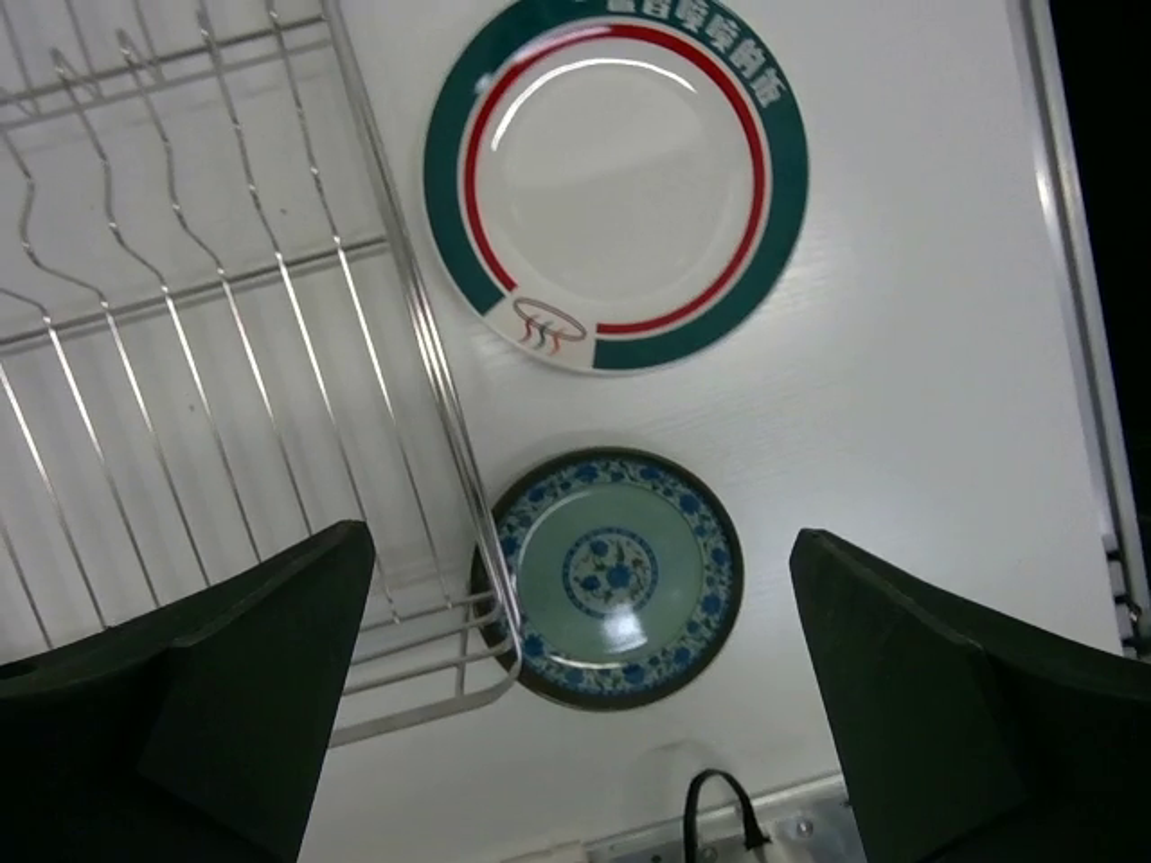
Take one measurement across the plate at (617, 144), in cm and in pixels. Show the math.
Physical span ≈ 20.4 cm
Edges: (425, 186), (806, 186)
Apparent span = 806 − 425 = 381 px
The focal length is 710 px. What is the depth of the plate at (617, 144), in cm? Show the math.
Distance from the camera = focal length × physical span ÷ apparent span = 710 × 20.4 ÷ 381 = 38.0 cm
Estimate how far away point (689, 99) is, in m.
0.375
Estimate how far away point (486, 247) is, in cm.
37.5
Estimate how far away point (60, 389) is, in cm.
37.6
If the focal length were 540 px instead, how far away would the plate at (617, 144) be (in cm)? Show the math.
Distance from the camera = focal length × physical span ÷ apparent span = 540 × 20.4 ÷ 381 = 28.9 cm
